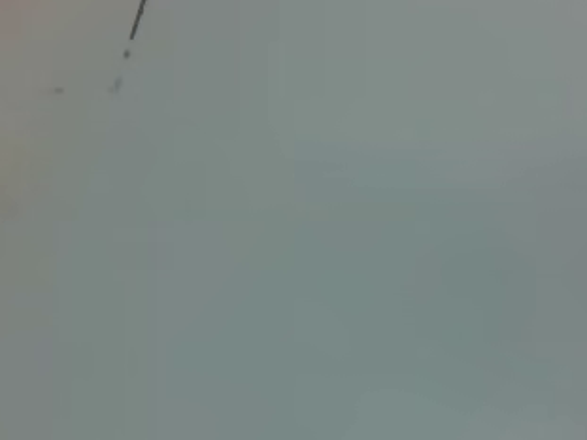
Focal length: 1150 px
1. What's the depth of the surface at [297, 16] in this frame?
0.577 m
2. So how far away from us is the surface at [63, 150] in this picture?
0.520 m
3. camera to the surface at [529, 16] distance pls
0.565 m
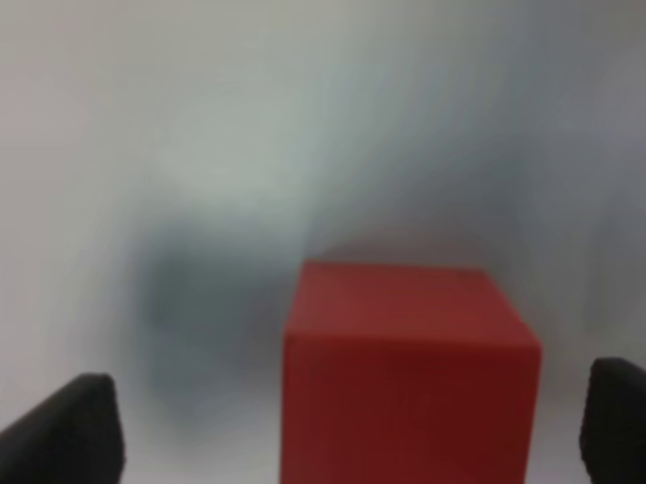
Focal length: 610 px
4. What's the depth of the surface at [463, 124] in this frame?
0.120 m
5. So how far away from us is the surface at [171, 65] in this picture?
0.119 m
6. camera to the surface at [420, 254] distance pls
0.126 m
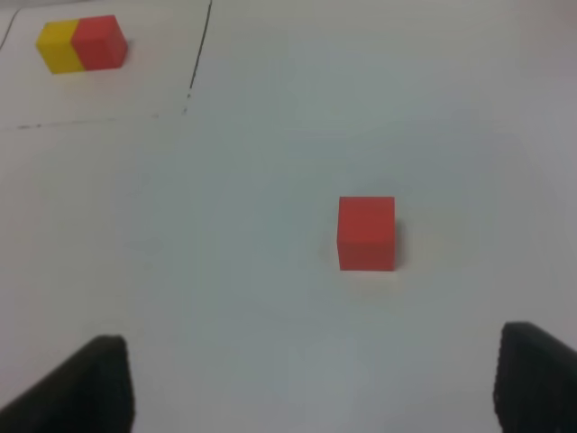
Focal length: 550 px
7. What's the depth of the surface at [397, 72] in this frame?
0.542 m
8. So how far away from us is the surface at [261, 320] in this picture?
0.389 m
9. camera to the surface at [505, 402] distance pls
0.115 m
